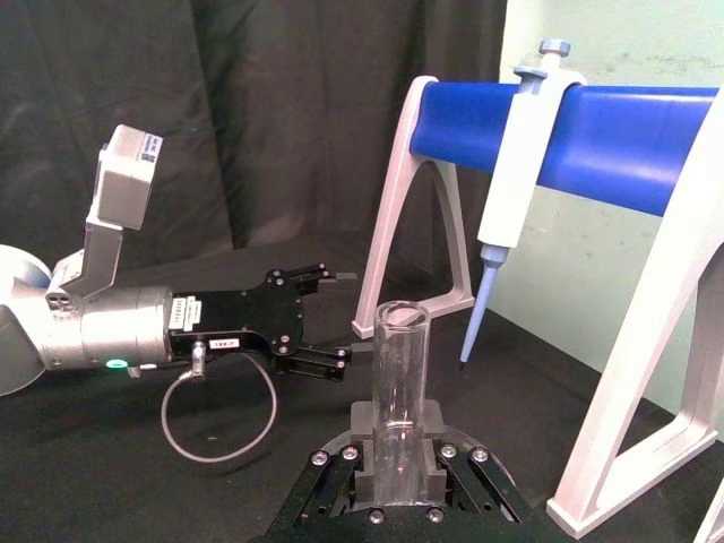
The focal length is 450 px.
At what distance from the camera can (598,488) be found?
286 millimetres

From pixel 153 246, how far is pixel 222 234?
0.354ft

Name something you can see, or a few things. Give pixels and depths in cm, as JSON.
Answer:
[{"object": "test tube", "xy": [398, 386], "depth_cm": 13.6}]

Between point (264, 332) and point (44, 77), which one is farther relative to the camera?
point (44, 77)

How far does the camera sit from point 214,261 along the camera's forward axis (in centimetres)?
72.4

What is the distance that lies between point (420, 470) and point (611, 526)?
0.824ft

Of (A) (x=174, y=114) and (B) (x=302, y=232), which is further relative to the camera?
(B) (x=302, y=232)

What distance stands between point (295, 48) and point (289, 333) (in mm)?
525

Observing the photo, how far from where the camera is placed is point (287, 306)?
34.8 centimetres

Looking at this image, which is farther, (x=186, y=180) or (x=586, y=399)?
(x=186, y=180)

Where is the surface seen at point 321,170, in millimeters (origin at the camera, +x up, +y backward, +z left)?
(179, -781, 69)

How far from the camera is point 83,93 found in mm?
579

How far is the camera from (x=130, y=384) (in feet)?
1.457

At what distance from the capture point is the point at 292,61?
0.685m

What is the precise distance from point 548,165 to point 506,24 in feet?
1.998

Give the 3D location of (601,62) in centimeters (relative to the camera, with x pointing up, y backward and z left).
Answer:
(31.4, -66.0, -35.9)

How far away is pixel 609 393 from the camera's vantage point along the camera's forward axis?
0.884 ft

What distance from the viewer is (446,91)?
0.406m
